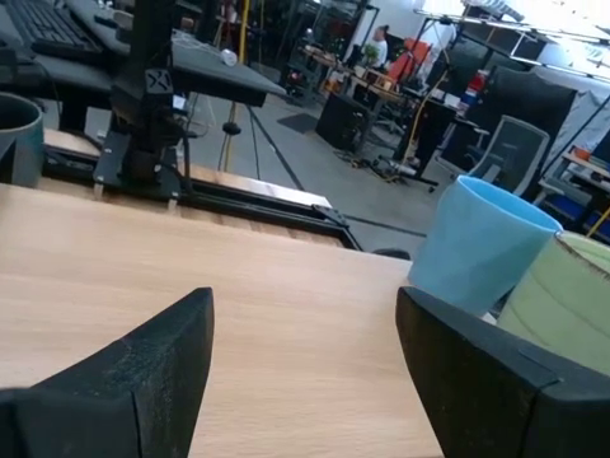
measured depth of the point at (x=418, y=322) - 3.7 inches
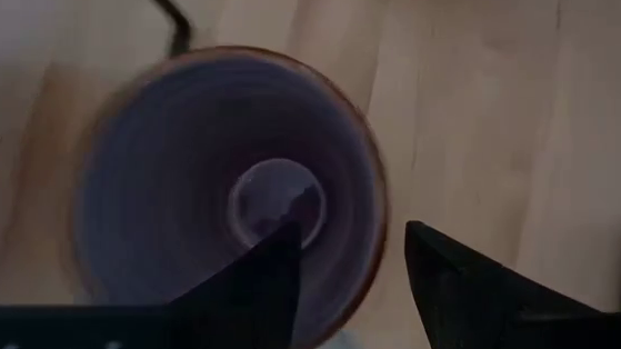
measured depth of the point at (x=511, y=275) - 2.7 inches
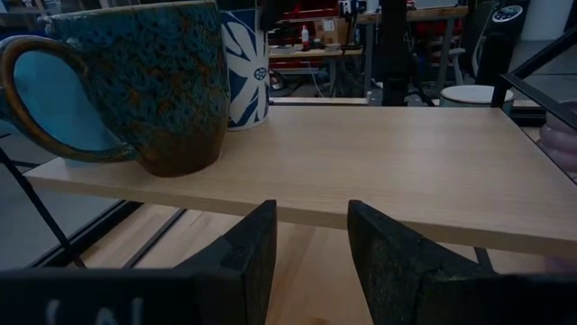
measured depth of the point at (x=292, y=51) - 122.1 inches
